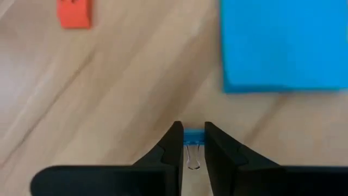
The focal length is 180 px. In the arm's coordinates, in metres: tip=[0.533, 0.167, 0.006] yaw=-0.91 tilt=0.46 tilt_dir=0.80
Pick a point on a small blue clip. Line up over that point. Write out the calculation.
Small blue clip: at (190, 134)
Spot straight below the gripper: (191, 128)
Gap right in the picture ≈ 0.000 m
Gap up in the picture ≈ -0.004 m
Picture right, in the arm's axes = (cos(yaw), sin(yaw)) = (cos(-0.91), sin(-0.91)) = (0.614, -0.790)
Picture up, in the arm's axes = (-sin(yaw), cos(yaw)) = (0.790, 0.614)
Move = gap right × picture right + gap up × picture up = 0.000 × (0.614, -0.790) + (-0.004) × (0.790, 0.614) = (-0.003, -0.002) m
Target = tip + move = (0.533, 0.167) + (-0.003, -0.002) = (0.530, 0.165) m
Distance to move = √((-0.003)² + (-0.002)²) = 0.004 m
Lined up to begin with (within 0.02 m)? 0.004 < 0.02, so yes
